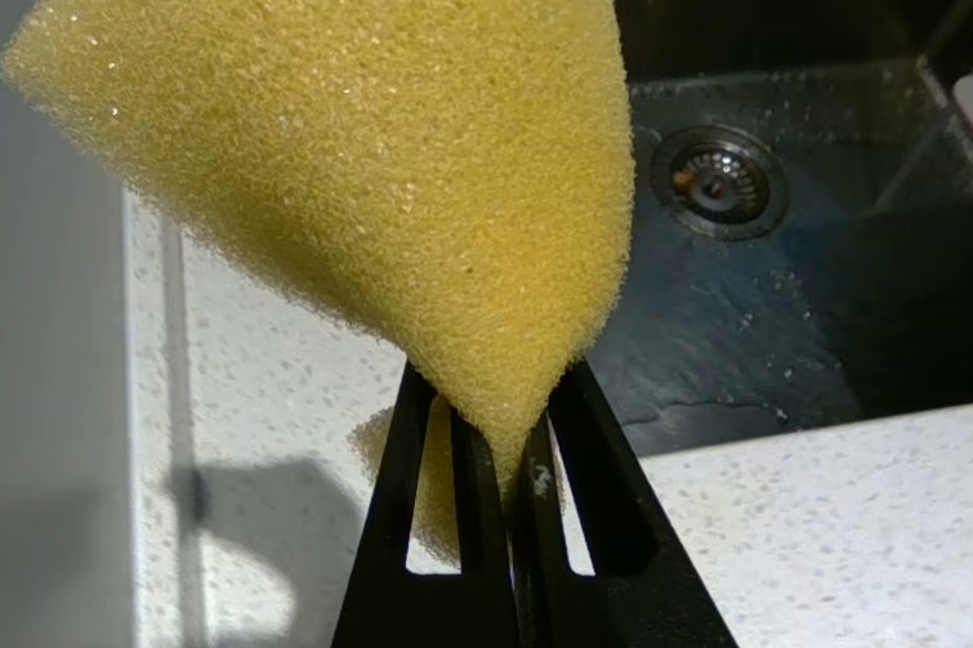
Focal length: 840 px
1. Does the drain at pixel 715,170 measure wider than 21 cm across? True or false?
False.
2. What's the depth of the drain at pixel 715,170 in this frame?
Approximately 71.8 cm.
